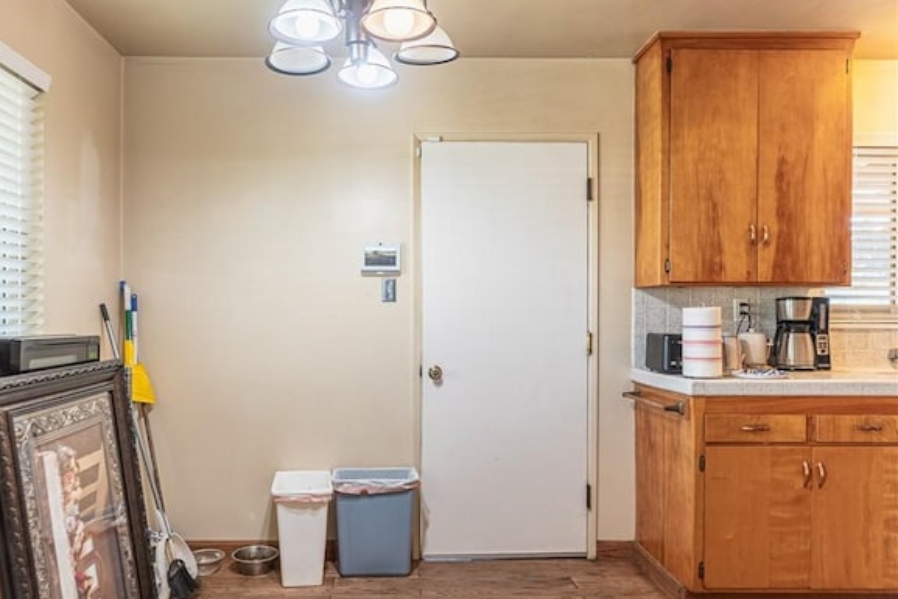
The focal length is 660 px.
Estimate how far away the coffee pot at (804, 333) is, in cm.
314.5
